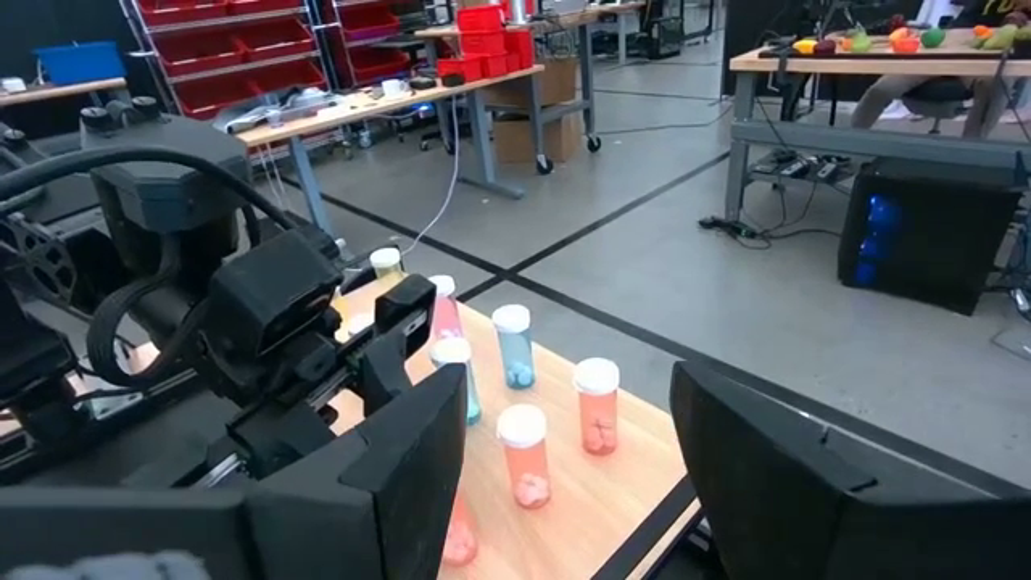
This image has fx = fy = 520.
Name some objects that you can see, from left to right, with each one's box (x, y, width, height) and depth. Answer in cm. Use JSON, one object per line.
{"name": "blue plastic bin", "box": [34, 42, 92, 43], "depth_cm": 327.0}
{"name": "red storage bin", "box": [156, 32, 89, 45], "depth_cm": 365.8}
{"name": "red storage bin", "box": [237, 18, 77, 43], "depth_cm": 406.5}
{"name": "red storage bin", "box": [250, 61, 77, 32], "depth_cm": 420.7}
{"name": "red storage bin", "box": [338, 48, 71, 37], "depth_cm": 459.5}
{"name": "red storage bin", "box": [437, 55, 46, 27], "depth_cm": 289.9}
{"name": "red storage bin", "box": [459, 32, 47, 23], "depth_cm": 294.0}
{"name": "cardboard box", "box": [482, 58, 96, 52], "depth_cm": 358.9}
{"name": "red storage bin", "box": [482, 53, 25, 24], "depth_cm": 294.4}
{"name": "cardboard box", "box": [493, 113, 90, 50], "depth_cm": 380.8}
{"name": "pink pill bottle", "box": [496, 404, 55, 105], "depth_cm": 27.8}
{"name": "red storage bin", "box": [504, 29, 31, 40], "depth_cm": 300.8}
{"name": "pink pill bottle", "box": [573, 358, 47, 98], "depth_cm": 30.5}
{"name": "black computer tower", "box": [838, 158, 188, 158], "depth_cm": 193.7}
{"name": "plastic toy fruit", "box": [920, 27, 26, 21], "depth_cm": 192.8}

